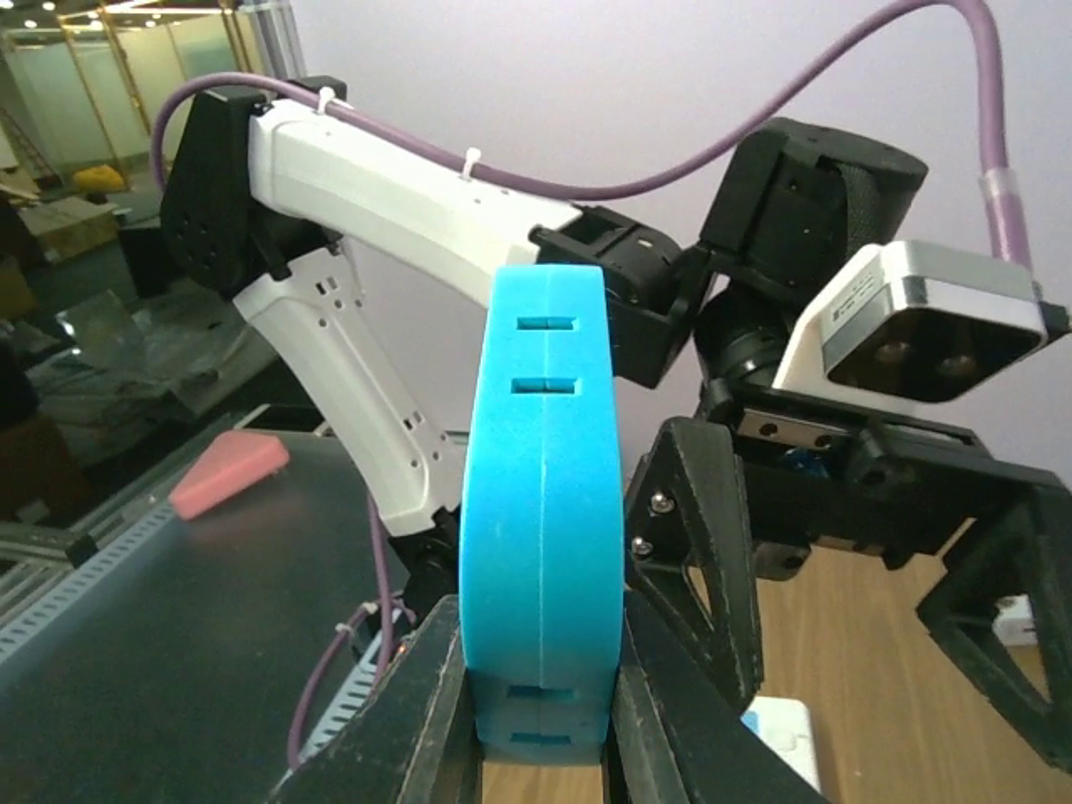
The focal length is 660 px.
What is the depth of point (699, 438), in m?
0.20
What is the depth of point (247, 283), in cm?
39.9
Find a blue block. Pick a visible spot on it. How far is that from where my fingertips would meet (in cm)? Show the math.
Where the fingertips would meet: at (542, 630), depth ≈ 9.6 cm
Blue block: at (541, 573), depth ≈ 6.6 cm
Forward = object depth - fingertip depth = 6.6 - 9.6 = -3.0 cm
Right of the fingertips ≈ 0.0 cm
Down from the fingertips ≈ -1.6 cm
Distance = sqrt(forward^2 + right^2 + down^2) = sqrt((-3.0)^2 + 0.0^2 + (-1.6)^2) = 3.4 cm
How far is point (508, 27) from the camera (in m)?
0.58
